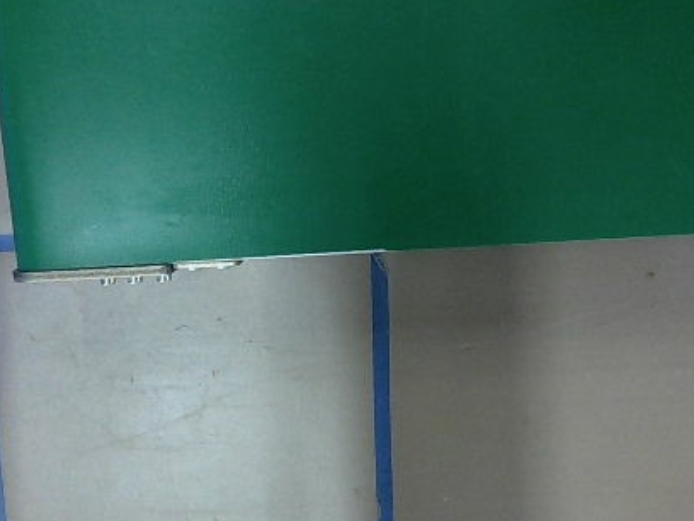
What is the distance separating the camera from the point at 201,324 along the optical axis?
46.9cm

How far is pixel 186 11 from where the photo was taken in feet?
1.245

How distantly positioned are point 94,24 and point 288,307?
18.8 cm

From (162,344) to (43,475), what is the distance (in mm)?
112

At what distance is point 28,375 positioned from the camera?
469 millimetres

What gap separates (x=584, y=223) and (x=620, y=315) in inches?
4.15

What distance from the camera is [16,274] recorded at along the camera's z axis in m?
0.393

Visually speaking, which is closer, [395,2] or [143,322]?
[395,2]

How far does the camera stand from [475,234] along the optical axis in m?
0.394

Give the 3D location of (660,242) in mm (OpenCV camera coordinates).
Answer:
(185, -10, 471)

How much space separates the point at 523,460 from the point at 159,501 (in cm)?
22.6

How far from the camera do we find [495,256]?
0.470m

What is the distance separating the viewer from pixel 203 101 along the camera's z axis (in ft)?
1.262

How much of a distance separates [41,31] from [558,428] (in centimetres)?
36.4

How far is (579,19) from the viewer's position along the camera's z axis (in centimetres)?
38.6

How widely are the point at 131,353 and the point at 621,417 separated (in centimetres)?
30.0

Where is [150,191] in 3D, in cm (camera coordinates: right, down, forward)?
(-9.7, -3.4, 38.9)

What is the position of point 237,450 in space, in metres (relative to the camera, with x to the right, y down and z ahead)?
(-0.067, 0.117, 0.479)

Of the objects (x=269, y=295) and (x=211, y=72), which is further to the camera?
(x=269, y=295)

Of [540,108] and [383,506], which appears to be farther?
[383,506]

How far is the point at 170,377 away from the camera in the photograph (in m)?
0.472
